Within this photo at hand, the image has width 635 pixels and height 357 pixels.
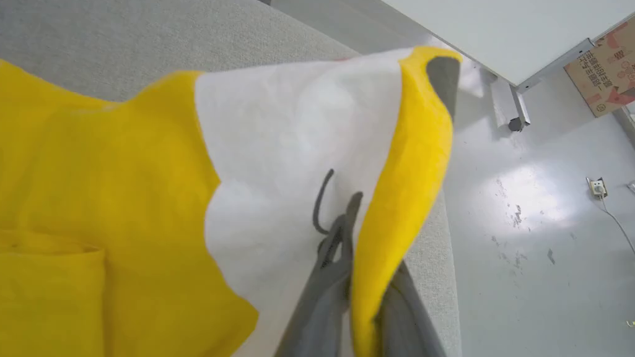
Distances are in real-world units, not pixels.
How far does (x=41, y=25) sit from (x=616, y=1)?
1.394 meters

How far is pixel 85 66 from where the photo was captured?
7.76 inches

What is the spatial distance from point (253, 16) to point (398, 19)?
89.7 cm

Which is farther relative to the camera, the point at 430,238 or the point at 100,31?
the point at 430,238

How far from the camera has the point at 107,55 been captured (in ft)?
0.679

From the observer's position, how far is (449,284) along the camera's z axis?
0.275m

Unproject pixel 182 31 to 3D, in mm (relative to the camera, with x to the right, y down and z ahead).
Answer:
(-101, -110, 245)

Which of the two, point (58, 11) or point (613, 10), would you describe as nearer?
point (58, 11)

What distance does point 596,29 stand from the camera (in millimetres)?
970

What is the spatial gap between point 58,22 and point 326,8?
2.896 feet

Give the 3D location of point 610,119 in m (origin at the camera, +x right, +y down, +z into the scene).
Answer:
(2.103, -0.432, 1.973)

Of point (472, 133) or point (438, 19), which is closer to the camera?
point (438, 19)

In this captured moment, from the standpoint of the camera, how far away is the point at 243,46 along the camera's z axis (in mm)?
268

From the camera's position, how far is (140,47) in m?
0.221

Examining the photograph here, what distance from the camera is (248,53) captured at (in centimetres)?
26.6

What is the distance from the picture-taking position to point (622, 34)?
5.342 ft

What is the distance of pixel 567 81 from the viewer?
1.899m

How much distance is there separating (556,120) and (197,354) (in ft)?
6.552

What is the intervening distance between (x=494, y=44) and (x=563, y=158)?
0.781m

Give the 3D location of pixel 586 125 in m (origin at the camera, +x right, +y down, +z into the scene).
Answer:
(1.669, -0.333, 1.727)

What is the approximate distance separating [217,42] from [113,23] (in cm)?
6.9

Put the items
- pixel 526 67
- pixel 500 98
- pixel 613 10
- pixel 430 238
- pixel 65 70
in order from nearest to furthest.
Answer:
pixel 65 70 → pixel 430 238 → pixel 613 10 → pixel 526 67 → pixel 500 98

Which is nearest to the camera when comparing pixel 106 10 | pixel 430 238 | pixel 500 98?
pixel 106 10
